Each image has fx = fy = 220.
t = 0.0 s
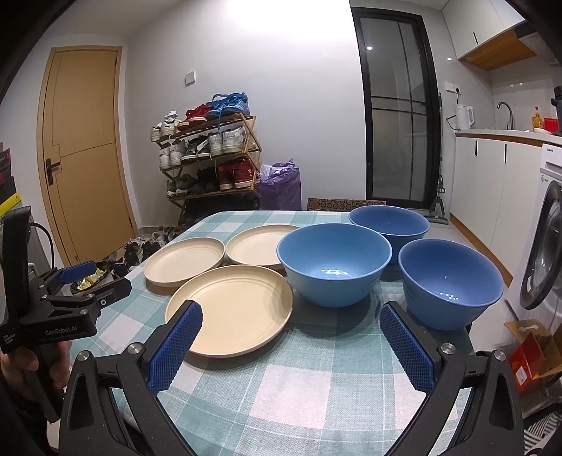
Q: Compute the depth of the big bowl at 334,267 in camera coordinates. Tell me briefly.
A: Looks like 374 millimetres.
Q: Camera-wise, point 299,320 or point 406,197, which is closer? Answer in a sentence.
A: Point 299,320 sits closer.
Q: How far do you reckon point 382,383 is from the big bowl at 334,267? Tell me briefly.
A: Somewhere around 222 millimetres.
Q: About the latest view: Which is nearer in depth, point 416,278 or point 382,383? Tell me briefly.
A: point 382,383
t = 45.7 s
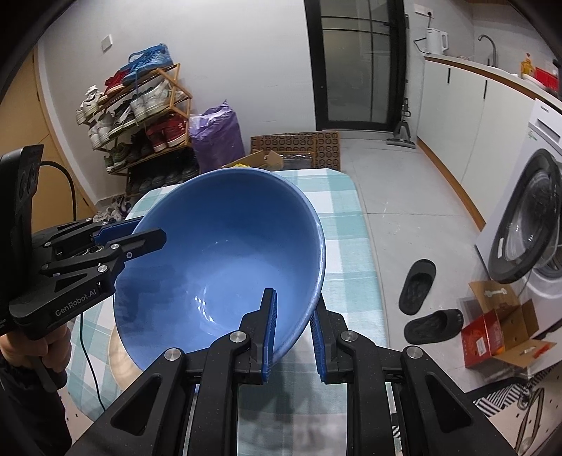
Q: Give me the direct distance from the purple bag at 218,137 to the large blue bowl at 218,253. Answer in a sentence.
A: I get 833 millimetres.
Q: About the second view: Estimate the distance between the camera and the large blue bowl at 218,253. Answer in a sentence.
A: The camera is 207 millimetres from the large blue bowl at 218,253.
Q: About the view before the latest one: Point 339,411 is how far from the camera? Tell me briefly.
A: Roughly 162 millimetres from the viewpoint.
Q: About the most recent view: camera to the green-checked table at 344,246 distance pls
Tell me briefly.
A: Approximately 391 millimetres.
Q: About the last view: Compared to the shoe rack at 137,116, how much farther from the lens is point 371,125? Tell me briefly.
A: About 886 millimetres.
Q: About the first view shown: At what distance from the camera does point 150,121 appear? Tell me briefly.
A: Looks like 1379 millimetres.
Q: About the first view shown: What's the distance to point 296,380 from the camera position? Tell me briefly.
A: 203 millimetres from the camera.
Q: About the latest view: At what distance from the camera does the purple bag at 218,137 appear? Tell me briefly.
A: Depth: 840 millimetres.
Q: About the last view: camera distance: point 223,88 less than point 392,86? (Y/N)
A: Y.
